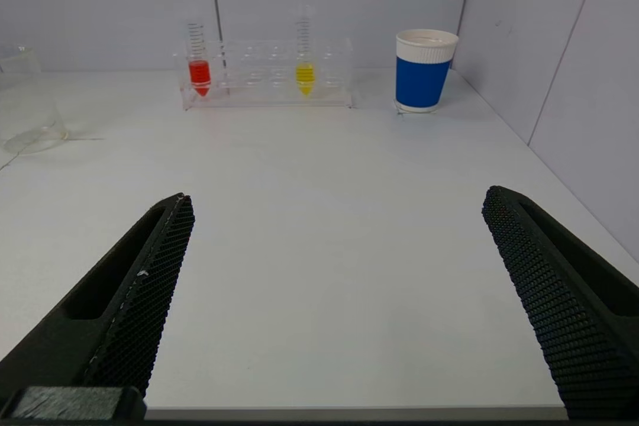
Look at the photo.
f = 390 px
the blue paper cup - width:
6.3 cm
